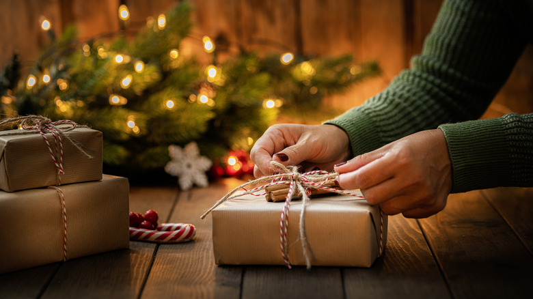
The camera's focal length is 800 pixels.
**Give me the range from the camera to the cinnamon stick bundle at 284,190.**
912 mm, roughly.

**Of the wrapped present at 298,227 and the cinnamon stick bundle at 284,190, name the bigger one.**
I think the wrapped present.

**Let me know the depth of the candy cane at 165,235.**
983 mm or so.

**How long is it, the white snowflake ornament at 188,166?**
About 93 mm, I think.

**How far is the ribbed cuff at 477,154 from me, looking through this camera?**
It's about 929 mm away.

